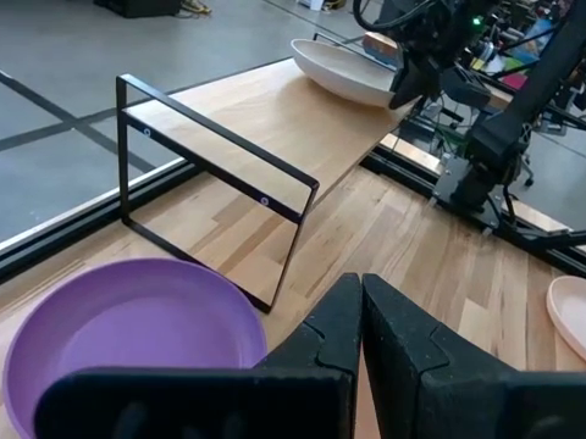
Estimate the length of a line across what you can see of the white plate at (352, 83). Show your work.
True size ≈ 14.8 cm
Edge pixels: (292, 46), (391, 96)
Apparent size = √((391 - 292)² + (96 - 46)²) = 111 px
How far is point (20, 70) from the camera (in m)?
2.135
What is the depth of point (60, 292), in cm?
33.8
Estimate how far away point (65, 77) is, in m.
2.214
